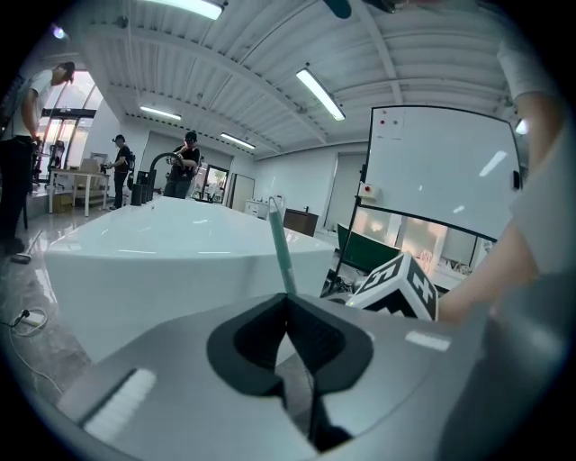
Question: depth of the surface at <301, 138>
1) 1.3 m
2) 2.0 m
3) 3.0 m
Answer: 3

Question: Tell me the distance between the surface at <289, 149> and the surface at <411, 239>.
1) 1.9 m
2) 3.6 m
3) 1.0 m
Answer: 2

Question: What's the range from the camera to the surface at <362, 252>?
1) 5.5 m
2) 1.9 m
3) 3.2 m
4) 9.6 m
Answer: 2

Question: please estimate depth for the surface at <356, 161>
1) 1.8 m
2) 1.2 m
3) 2.5 m
Answer: 3

Question: Is the surface at <256, 115> or the surface at <289, 149> the nearer one?
1) the surface at <256, 115>
2) the surface at <289, 149>
Answer: 1

Question: Is the surface at <261, 129> at less than 6 m from the camera?
1) Yes
2) No
Answer: 1

